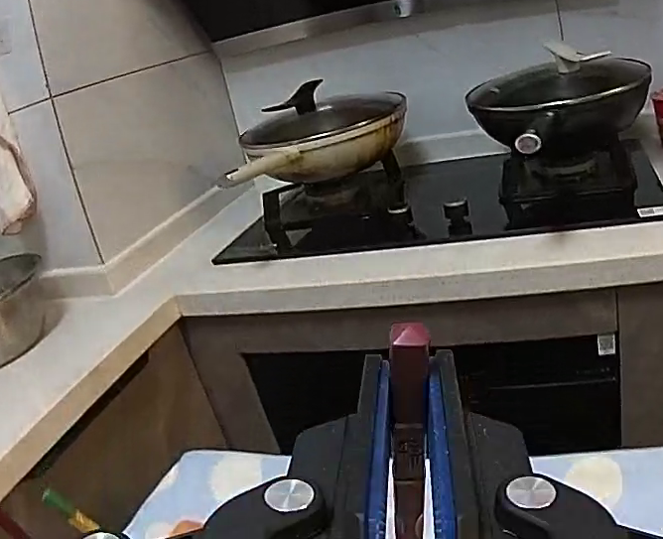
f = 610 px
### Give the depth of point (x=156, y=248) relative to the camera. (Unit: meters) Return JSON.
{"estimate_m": 1.160}

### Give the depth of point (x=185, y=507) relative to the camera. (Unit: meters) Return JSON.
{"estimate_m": 0.591}

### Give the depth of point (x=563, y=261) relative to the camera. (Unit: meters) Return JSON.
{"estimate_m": 0.761}

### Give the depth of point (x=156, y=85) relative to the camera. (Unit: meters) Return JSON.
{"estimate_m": 1.194}

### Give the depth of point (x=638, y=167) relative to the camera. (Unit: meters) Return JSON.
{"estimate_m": 0.968}

